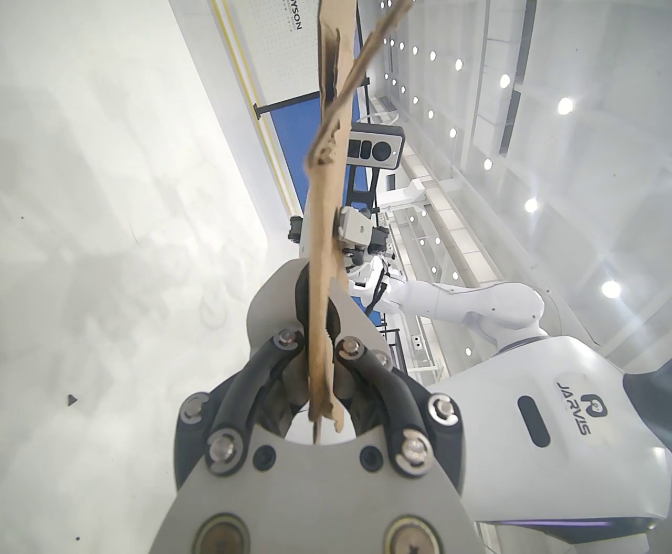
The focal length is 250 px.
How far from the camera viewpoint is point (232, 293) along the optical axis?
0.45m

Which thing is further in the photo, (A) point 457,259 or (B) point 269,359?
(A) point 457,259

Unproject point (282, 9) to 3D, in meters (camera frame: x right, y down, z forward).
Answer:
(-0.322, -2.284, 1.953)

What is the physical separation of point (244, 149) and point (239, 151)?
0.470 feet

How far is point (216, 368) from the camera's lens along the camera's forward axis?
36.9 cm

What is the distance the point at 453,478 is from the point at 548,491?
1.389ft

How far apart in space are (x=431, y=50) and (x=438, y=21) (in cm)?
50.9

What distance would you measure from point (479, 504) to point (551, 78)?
5071 millimetres

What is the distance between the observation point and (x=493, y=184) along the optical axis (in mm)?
4610

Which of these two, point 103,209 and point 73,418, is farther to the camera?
point 103,209

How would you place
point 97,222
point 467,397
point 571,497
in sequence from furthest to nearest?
point 467,397
point 571,497
point 97,222

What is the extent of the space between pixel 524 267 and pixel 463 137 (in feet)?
9.43

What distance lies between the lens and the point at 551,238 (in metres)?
3.71

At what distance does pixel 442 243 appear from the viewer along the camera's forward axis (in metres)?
5.83

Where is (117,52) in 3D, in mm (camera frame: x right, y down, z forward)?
(-224, -254, 249)

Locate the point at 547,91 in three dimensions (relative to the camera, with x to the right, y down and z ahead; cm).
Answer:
(317.9, -267.6, 320.7)

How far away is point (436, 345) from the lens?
5.42 meters

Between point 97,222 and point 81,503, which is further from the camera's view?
point 97,222

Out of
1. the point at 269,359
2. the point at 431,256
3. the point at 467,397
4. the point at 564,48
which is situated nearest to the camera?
the point at 269,359

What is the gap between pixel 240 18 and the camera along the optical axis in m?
2.01

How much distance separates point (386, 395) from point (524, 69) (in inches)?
219.79

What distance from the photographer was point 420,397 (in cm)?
7.5

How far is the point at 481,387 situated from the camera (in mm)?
411
